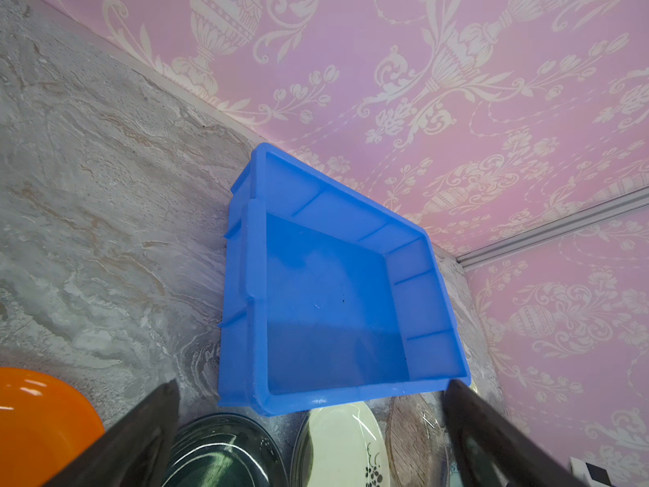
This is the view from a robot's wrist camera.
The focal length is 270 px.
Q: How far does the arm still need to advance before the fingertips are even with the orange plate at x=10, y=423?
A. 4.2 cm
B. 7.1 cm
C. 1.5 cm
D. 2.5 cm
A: A.
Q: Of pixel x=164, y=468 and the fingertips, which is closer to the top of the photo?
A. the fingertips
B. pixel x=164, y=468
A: A.
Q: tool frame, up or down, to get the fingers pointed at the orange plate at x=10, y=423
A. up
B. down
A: B.
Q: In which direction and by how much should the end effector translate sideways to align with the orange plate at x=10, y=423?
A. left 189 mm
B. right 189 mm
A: A.
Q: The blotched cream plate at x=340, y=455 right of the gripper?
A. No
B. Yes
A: B.
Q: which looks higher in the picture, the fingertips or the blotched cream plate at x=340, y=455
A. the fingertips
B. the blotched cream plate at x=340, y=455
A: A.
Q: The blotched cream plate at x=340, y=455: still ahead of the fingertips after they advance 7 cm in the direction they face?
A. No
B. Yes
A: B.
